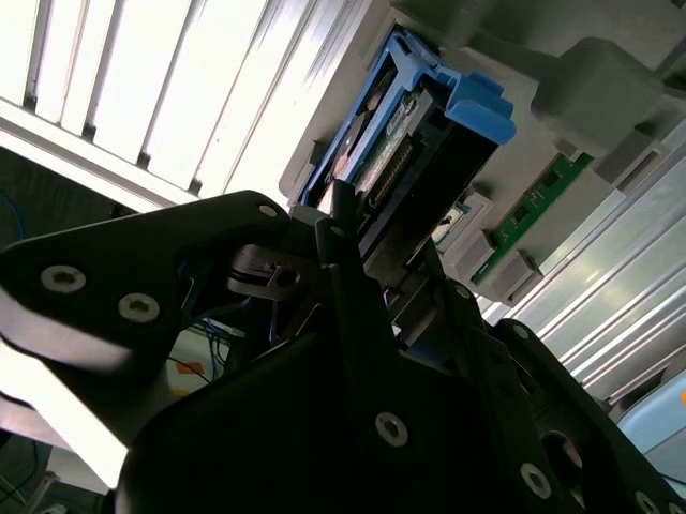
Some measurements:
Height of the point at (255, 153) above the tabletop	0.0 inches
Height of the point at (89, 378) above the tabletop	9.5 inches
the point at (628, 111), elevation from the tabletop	5.6 inches
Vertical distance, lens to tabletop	11.2 inches
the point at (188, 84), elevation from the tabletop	0.0 inches
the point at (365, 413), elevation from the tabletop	9.6 inches
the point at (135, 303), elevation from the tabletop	9.1 inches
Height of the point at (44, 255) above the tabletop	9.0 inches
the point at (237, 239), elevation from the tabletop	7.9 inches
